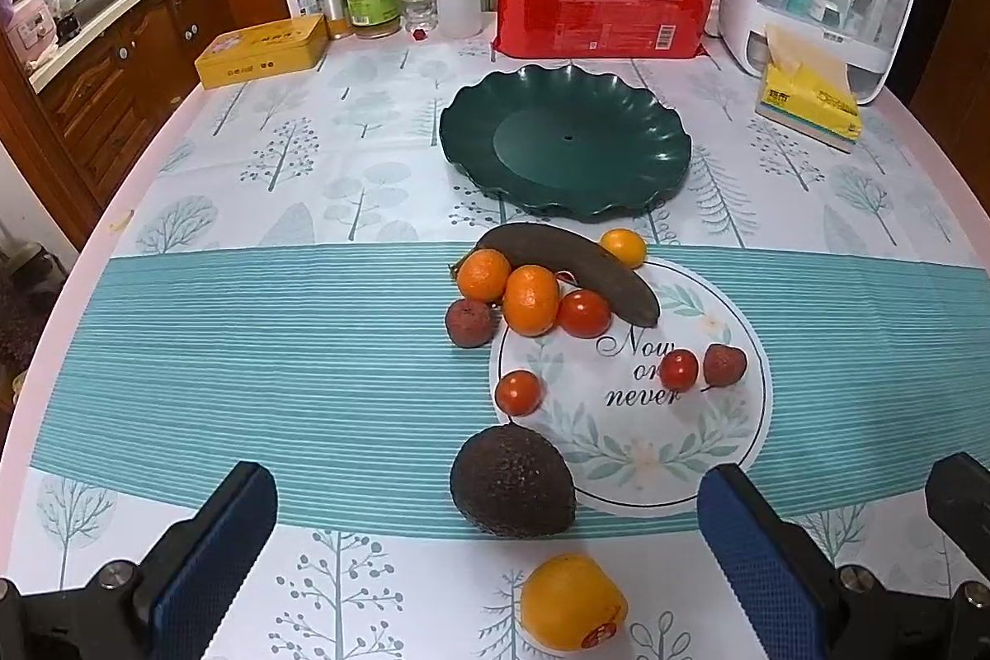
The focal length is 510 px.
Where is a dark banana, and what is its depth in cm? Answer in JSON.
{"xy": [572, 267], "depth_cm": 35.6}
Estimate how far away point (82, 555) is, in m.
0.260
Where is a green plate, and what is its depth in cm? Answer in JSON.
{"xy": [565, 143], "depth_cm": 46.7}
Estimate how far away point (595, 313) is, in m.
0.334
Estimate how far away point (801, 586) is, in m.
0.063
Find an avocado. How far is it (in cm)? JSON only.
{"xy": [511, 492], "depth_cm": 24.4}
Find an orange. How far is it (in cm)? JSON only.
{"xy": [573, 601], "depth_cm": 21.5}
